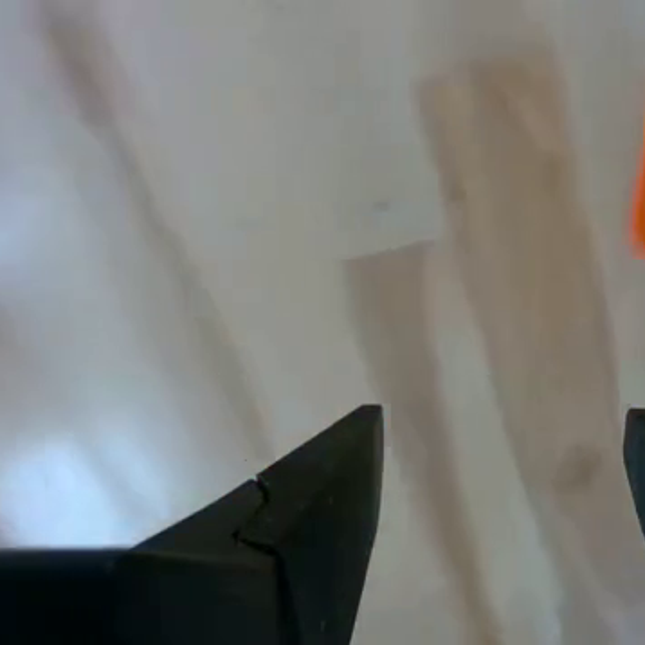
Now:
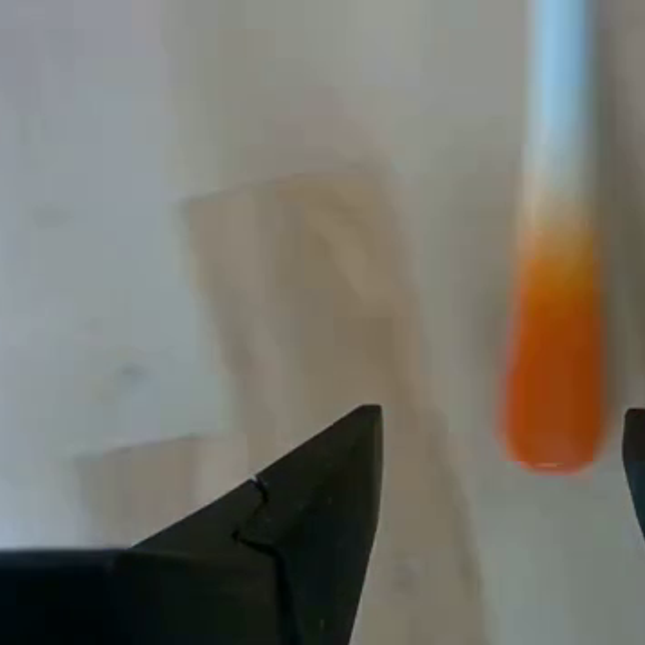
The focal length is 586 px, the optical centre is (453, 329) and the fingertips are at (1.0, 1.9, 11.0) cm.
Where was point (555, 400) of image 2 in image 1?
out of view
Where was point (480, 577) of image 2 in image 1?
[613, 336]
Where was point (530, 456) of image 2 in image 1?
out of view
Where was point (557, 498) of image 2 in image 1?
out of view
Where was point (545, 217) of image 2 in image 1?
out of view
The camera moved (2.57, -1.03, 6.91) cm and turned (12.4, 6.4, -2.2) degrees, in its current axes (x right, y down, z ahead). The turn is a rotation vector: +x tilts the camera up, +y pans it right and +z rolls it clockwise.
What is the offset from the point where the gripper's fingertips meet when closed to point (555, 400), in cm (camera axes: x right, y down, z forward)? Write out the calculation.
Same point in image 1: out of view, so can't triangulate
Depth by eye ≈ 12.4 cm
Right of the camera = (x - centre x) × depth / focal length = (555 - 453) × 12.4 / 586 = 2.2 cm
Down from the camera = (y - centre y) × depth / focal length = (400 - 329) × 12.4 / 586 = 1.5 cm
Offset = (right, down, depth) - fingertips = (2.2, 1.5, 12.4) - (1.0, 1.9, 11.0) = (1.2, -0.4, 1.4) cm
Between the fingers? no
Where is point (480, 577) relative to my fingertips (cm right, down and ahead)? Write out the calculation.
Same point in image 1: (613, 336)
Lens distortion: small
Corrected for the turn = (613, 336) rotated by (-12.4, -6.4, 2.2) degrees = (545, 469)
Parallax in y = 469 - 577 = -108 px
Pixels from centre = 469 - 329 = 140 px
Depth = (focal length × move down - pixels from centre × move ahead) / parallax = (586 × (-1.03) - 140 × 6.91) / (-108) = (-603.58 - 967.4) / (-108) = -1570.98 / (-108) = 14.5 cm
Right of the camera = (x - centre x) × depth / focal length = (480 - 453) × 14.5 / 586 = 0.7 cm
Down from the camera = (y - centre y) × depth / focal length = (577 - 329) × 14.5 / 586 = 6.1 cm
Offset = (right, down, depth) - fingertips = (0.7, 6.1, 14.5) - (1.0, 1.9, 11.0) = (-0.3, 4.2, 3.5) cm
Between the fingers? no
